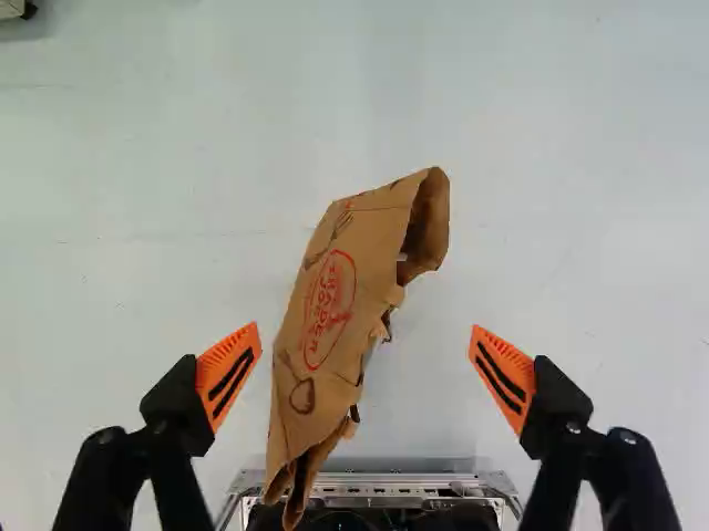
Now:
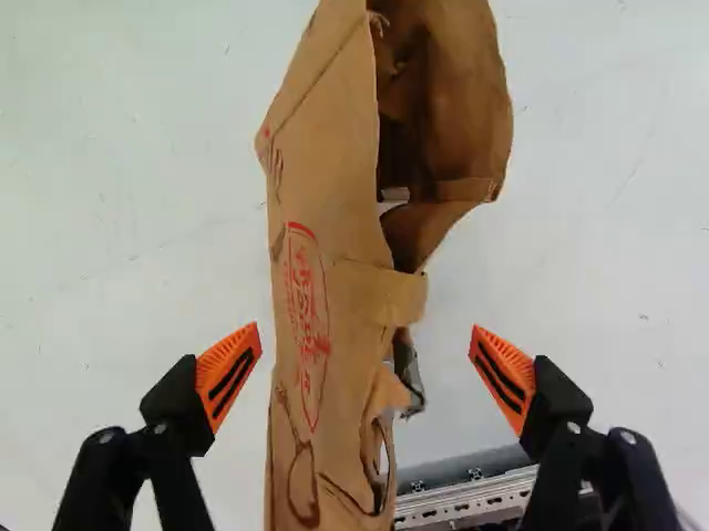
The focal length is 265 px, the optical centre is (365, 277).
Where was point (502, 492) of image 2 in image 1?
[411, 486]
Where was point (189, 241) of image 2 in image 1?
[247, 238]
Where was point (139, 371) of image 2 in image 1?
[163, 319]
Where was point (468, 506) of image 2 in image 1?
[383, 490]
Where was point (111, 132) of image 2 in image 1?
[223, 152]
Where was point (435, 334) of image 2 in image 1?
[394, 354]
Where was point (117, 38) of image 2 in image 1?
[252, 99]
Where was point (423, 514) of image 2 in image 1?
[349, 490]
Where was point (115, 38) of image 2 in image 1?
[250, 98]
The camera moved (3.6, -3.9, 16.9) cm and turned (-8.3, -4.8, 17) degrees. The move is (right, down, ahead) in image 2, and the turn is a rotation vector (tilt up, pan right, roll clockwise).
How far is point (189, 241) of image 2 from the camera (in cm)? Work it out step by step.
In image 1: (247, 238)
Lens distortion: small
Corrected for the turn = (247, 238) rotated by (8.3, 4.8, -17) degrees = (258, 233)
Shift in x = 258 - 189 = 69 px
Pixels from centre = 258 - 365 = -107 px
Depth = (focal length × move right - pixels from centre × move ahead) / shift = (265 × 3.6 - (-107) × 16.9) / 69 = (954 - (-1808.3)) / 69 = 2762.3 / 69 = 40.0 cm
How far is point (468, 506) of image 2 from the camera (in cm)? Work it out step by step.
In image 1: (383, 490)
Lens distortion: small
Corrected for the turn = (383, 490) rotated by (8.3, 4.8, -17) degrees = (454, 420)
Shift in y = 420 - 506 = -86 px
Pixels from centre = 420 - 277 = 143 px
Depth = (focal length × move down - pixels from centre × move ahead) / shift = (265 × (-3.9) - 143 × 16.9) / (-86) = (-1033.5 - 2416.7) / (-86) = -3450.2 / (-86) = 40.1 cm
